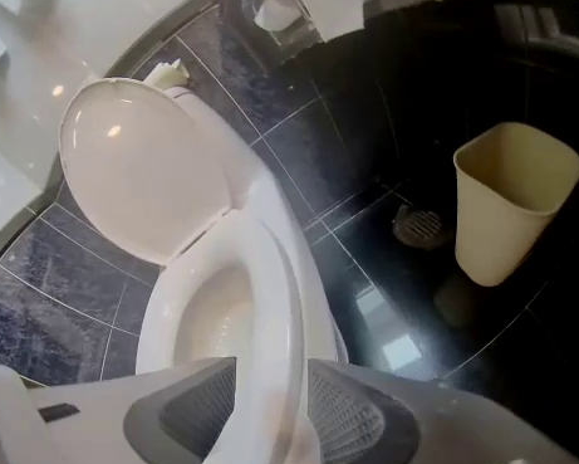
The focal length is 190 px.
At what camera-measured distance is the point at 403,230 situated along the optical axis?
23.81 inches

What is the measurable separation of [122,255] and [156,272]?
0.17 metres

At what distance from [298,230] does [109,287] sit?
68.2 cm

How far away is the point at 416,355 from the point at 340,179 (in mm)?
658

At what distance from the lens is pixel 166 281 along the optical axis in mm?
365

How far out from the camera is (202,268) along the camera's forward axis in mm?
354

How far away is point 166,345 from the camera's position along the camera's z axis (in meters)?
0.28

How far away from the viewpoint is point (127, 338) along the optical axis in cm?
41.9

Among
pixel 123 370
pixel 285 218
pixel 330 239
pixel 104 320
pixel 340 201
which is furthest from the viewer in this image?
pixel 340 201

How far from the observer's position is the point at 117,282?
0.51 metres

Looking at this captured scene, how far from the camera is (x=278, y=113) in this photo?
0.57 m

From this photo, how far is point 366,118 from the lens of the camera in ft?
2.12

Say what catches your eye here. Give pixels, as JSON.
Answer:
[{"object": "cream waste bin", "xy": [513, 195]}, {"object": "seat", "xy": [279, 302]}]

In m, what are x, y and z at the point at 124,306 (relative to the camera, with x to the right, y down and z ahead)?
(-0.573, 0.239, 0.486)

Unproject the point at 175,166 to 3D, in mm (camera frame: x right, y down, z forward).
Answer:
(-228, -141, 346)

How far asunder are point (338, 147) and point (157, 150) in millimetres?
588

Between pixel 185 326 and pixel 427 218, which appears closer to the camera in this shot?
pixel 185 326

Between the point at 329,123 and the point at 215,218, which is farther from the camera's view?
the point at 329,123
